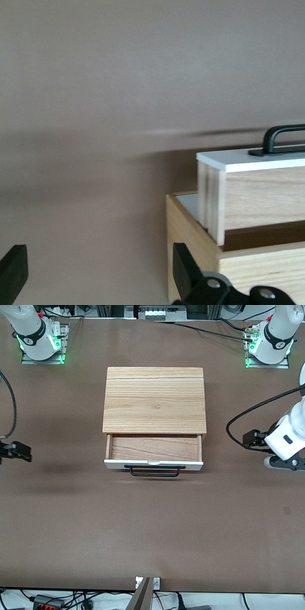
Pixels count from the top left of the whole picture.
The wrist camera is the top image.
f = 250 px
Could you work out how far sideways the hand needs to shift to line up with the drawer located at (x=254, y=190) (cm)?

I need to move sideways to line up with the drawer located at (x=254, y=190), and the move is 21.1 cm right.

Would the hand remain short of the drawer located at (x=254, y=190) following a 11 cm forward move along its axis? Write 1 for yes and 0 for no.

1

